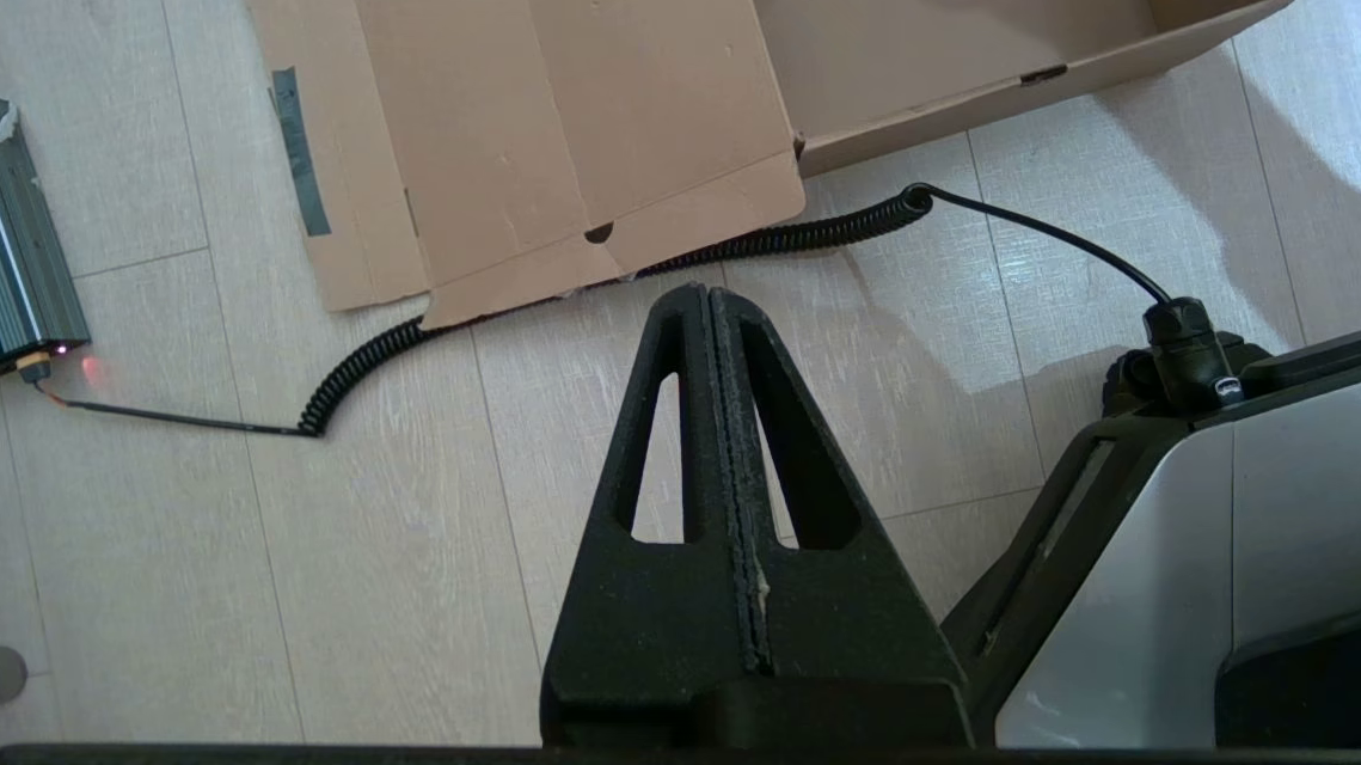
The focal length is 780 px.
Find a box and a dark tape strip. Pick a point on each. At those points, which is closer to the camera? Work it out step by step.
Box: at (576, 75), depth ≈ 58.4 cm
Dark tape strip: at (284, 81), depth ≈ 67.0 cm
Compare the depths: 58.4 < 67.0
Closer: box
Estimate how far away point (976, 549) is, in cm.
60.8
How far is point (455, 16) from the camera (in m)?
0.627
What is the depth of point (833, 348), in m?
0.625
